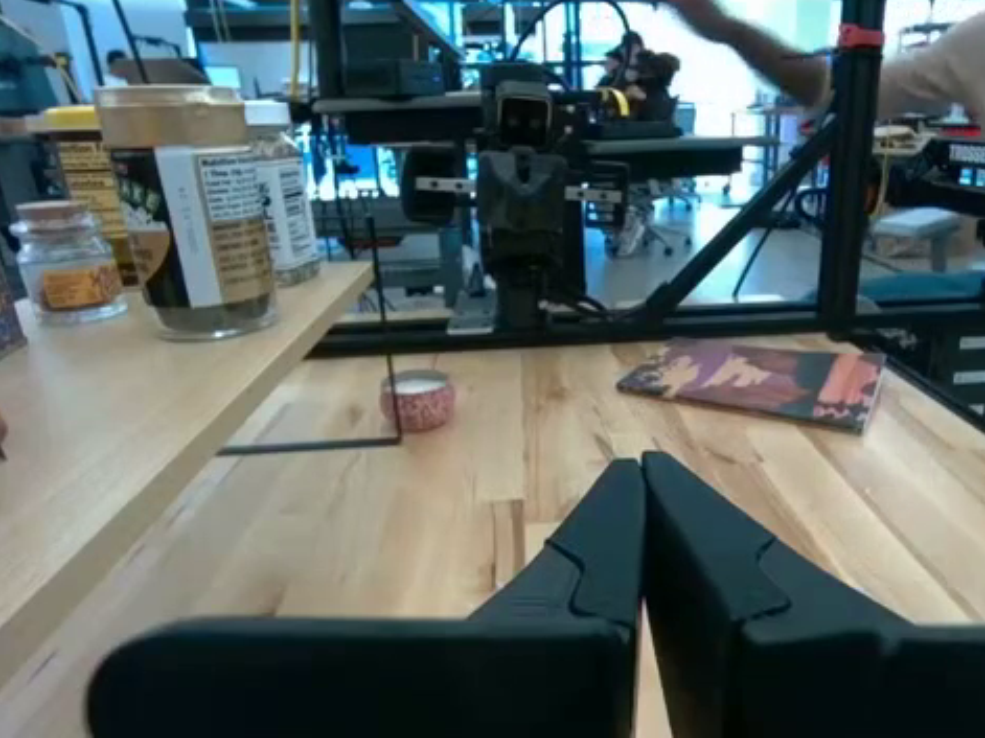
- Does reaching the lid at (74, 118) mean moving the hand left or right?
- Left, that's it.
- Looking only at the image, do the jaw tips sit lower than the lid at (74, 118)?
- Yes.
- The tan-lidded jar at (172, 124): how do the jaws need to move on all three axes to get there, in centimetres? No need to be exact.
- Roughly 20 centimetres to the left, 6 centimetres up and 23 centimetres forward.
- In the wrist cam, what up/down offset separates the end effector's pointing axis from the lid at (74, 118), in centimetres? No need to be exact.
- Jog 6 centimetres up.
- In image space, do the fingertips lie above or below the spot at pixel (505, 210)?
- The fingertips appear below the spot at pixel (505, 210) in the image.
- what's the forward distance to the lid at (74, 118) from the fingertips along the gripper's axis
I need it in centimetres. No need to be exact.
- Close to 31 centimetres.
